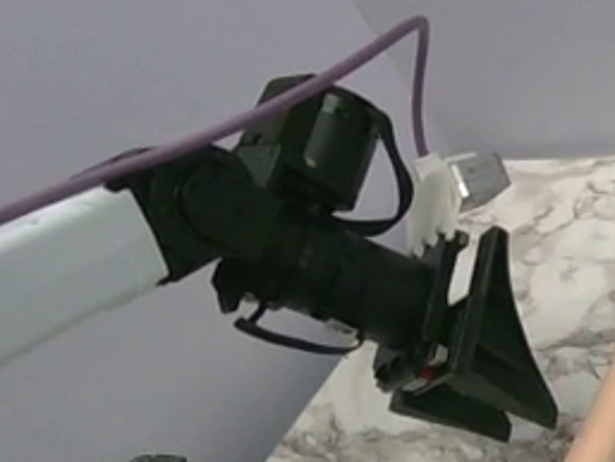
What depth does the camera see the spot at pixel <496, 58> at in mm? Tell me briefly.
858 millimeters from the camera.
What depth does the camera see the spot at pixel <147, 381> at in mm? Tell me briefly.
812 millimeters from the camera.
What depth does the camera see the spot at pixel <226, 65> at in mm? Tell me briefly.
856 millimeters from the camera.
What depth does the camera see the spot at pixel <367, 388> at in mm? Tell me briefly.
810 millimeters from the camera.
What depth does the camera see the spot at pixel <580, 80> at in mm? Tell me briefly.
806 millimeters from the camera.
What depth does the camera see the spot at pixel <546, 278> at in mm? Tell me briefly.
767 millimeters from the camera.
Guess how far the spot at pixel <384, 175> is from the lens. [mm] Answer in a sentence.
It's 950 millimeters away.
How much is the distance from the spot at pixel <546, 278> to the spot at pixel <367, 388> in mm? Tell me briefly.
Straight line: 181 millimeters.
